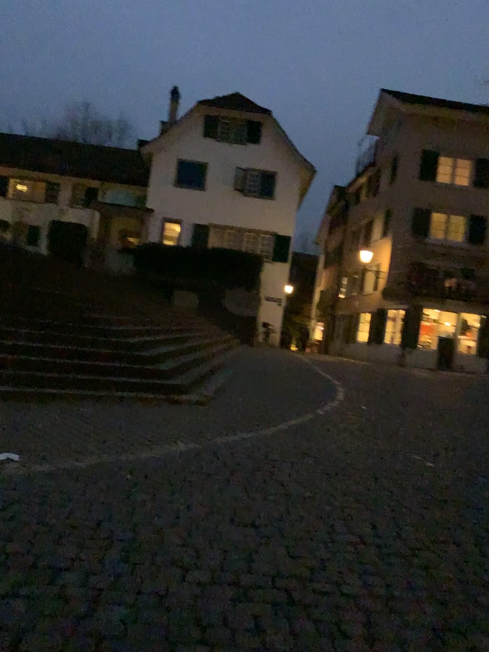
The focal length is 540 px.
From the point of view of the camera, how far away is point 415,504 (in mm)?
4172

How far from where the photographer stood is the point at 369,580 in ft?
9.23

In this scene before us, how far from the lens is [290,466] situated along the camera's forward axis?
490cm

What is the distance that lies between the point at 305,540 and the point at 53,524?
1474 millimetres

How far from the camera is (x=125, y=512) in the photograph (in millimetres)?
3396

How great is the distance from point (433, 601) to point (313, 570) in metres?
0.60

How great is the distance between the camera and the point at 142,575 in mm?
2596

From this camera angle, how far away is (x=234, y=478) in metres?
4.38

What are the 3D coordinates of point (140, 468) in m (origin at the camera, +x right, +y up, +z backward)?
(-0.84, -1.21, -4.39)

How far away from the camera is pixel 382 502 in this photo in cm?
416

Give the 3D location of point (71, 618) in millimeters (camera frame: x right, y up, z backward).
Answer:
(-690, -1202, -2168)

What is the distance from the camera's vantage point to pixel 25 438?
15.8 ft

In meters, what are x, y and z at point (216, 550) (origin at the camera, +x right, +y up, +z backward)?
(-0.15, -1.27, -2.97)

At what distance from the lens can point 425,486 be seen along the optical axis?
4648 mm
